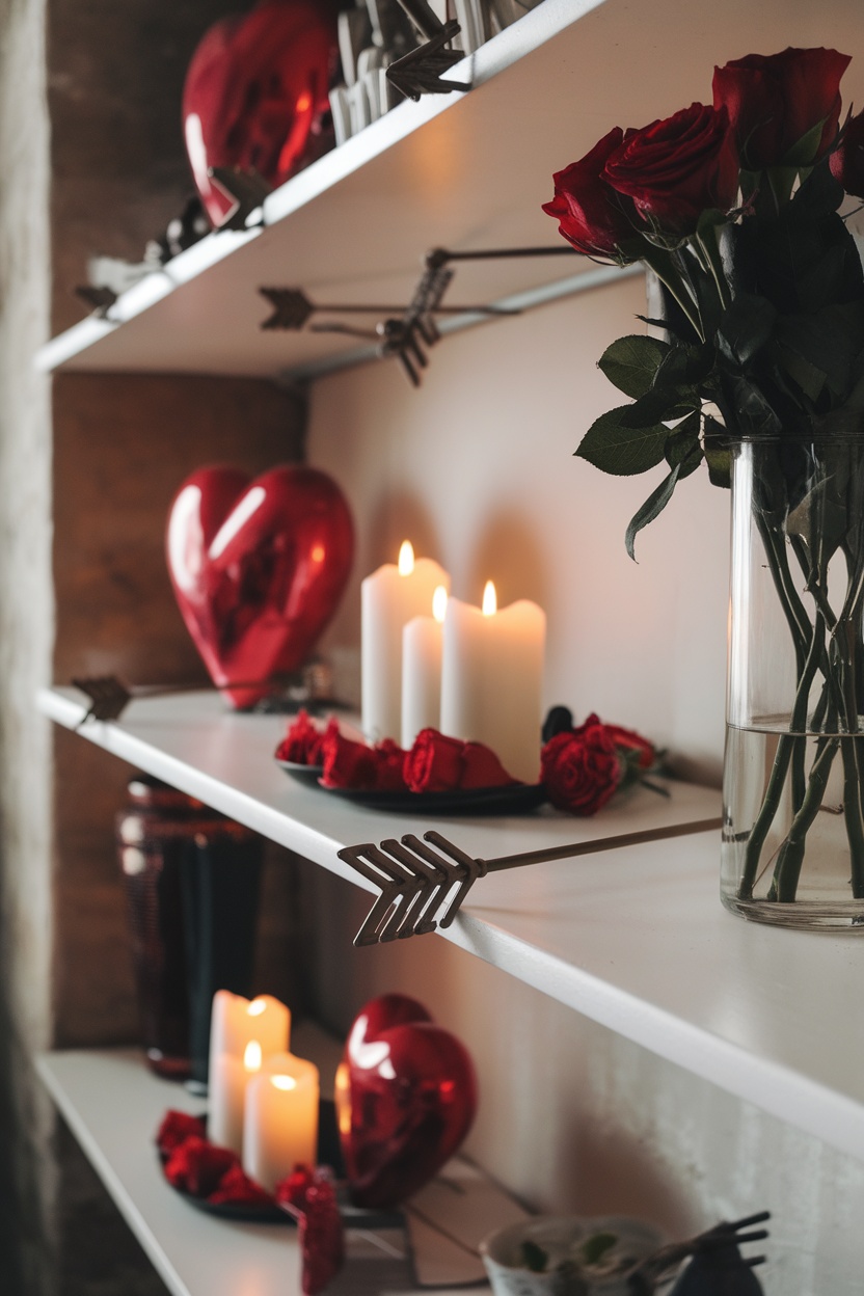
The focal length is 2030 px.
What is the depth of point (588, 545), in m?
1.440
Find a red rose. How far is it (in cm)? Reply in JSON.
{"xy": [783, 105], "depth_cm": 91.2}
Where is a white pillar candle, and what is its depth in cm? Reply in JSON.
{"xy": [386, 633], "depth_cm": 136.0}
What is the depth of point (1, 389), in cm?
210.6
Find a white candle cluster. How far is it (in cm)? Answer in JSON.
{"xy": [450, 665], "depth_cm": 124.1}
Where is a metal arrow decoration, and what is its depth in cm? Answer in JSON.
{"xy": [454, 873], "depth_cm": 102.4}
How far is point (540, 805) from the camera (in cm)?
121.7
